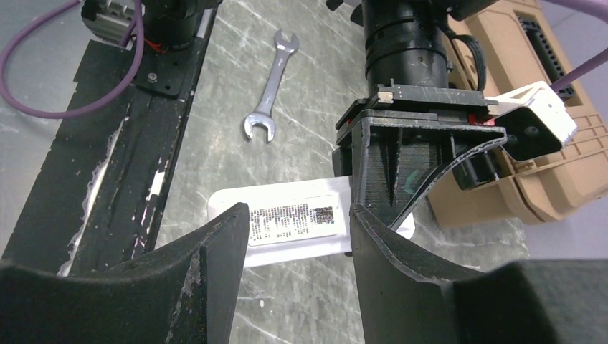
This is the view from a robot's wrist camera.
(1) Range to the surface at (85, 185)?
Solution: About 0.335 m.
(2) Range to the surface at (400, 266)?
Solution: About 0.074 m.
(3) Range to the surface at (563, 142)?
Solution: About 0.210 m.
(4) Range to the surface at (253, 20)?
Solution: About 0.525 m.
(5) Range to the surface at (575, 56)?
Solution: About 0.654 m.
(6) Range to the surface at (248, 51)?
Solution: About 0.499 m.
